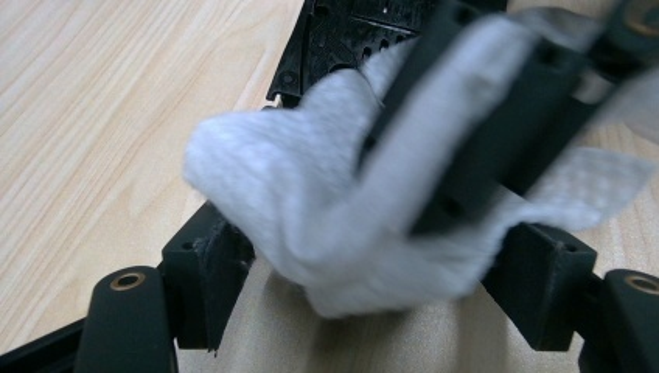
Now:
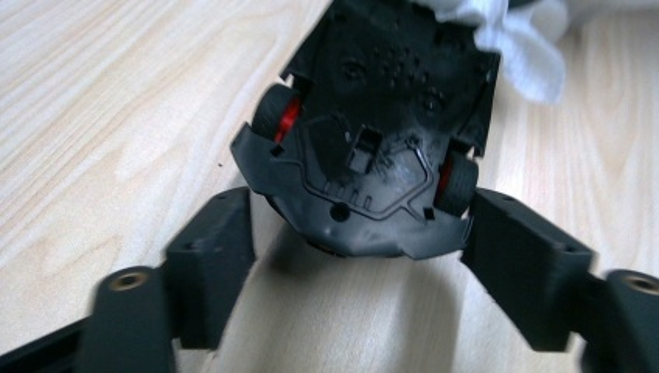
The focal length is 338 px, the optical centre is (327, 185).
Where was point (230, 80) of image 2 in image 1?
[224, 99]
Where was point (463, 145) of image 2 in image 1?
moved
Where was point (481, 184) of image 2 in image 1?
hidden
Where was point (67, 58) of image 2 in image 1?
[83, 108]
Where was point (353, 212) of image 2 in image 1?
moved
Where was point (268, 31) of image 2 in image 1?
[256, 42]
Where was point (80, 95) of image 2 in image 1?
[95, 141]
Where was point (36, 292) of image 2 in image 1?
hidden
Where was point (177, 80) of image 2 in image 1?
[176, 109]
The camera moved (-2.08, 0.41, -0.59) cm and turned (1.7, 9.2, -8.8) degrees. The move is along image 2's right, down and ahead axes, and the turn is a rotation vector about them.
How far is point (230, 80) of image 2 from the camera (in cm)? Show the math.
Same point in image 1: (224, 99)
Lens distortion: small
Corrected for the turn = (224, 99) rotated by (-1.7, -9.2, 8.8) degrees = (177, 85)
Disparity in x = 177 − 230 = -53 px
Pixels from centre = 177 − 327 = -150 px
Depth = (focal length × move right − pixels from centre × move ahead) ÷ disparity = (338 × (-2.08) − (-150) × (-0.59)) ÷ (-53) = (-703.04 − 88.5) ÷ (-53) = -791.54 ÷ (-53) = 14.9 cm
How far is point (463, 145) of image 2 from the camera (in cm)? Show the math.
Same point in image 1: it moved, so can't triangulate
Estimated depth ≈ 8.7 cm
